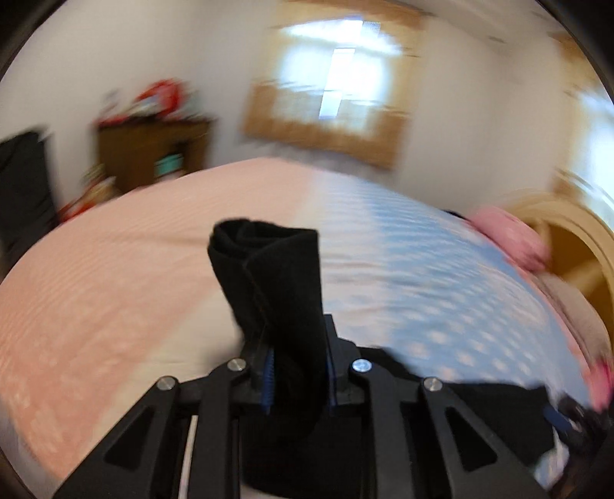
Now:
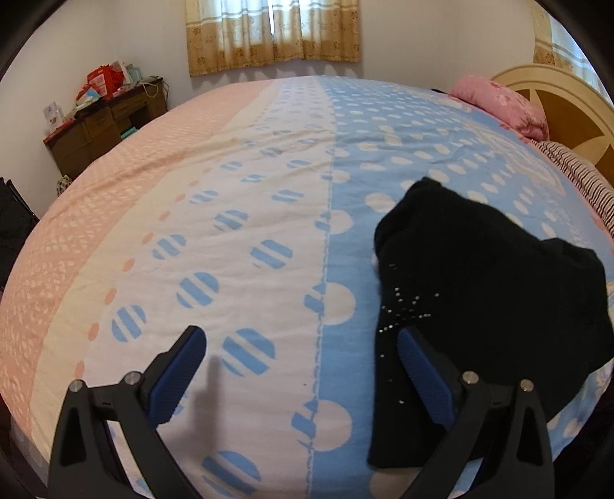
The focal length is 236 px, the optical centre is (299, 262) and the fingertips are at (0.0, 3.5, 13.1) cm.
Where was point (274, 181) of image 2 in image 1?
[342, 315]
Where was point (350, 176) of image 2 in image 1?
[399, 323]
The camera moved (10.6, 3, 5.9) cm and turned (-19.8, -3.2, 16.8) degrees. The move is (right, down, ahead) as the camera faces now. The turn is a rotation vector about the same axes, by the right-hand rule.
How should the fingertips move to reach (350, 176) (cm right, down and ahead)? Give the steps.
Match in image 1: (399, 323)
Lens distortion: too large to triangulate
Depth ≈ 24.4 cm
Right of the camera ≈ 5.7 cm
Down from the camera ≈ -9.5 cm
From the fingertips = (right, down, depth) - fingertips = (5.7, -9.5, 24.4) - (0.0, 3.5, 13.1) = (5.7, -13.0, 11.3) cm
Between the fingers? no
